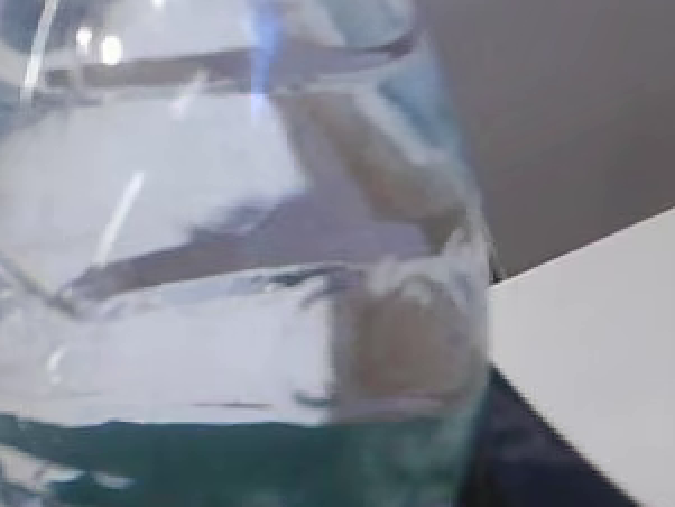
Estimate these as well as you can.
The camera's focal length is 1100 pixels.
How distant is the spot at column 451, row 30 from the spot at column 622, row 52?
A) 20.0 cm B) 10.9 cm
A) 20.0 cm
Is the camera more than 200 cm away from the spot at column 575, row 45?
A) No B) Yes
A) No
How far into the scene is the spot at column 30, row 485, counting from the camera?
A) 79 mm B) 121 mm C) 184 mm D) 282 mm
A) 79 mm
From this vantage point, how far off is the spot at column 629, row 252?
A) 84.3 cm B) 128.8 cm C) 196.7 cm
A) 84.3 cm
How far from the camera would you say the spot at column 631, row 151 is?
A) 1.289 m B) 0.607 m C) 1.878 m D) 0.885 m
A) 1.289 m
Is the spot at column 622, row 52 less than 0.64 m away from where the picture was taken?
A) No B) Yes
A) No
